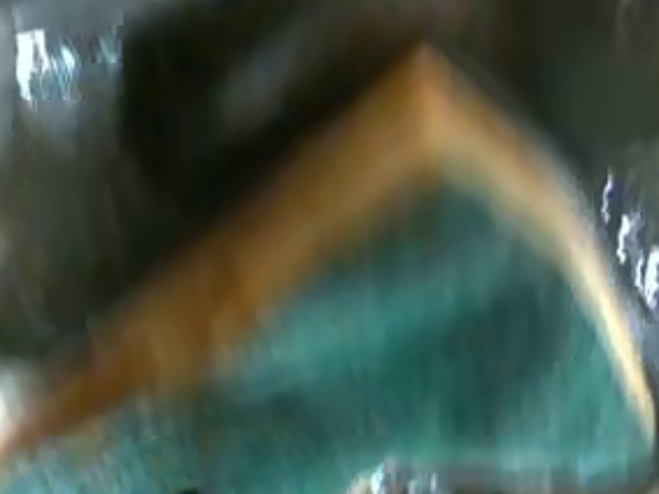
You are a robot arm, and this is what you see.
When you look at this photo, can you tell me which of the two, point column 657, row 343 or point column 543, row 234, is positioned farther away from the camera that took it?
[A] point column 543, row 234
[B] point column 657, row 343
B

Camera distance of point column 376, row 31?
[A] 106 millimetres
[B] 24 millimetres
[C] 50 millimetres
A

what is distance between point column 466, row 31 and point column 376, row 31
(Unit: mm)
13 millimetres

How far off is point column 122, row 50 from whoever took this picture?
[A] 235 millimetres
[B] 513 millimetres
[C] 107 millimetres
C

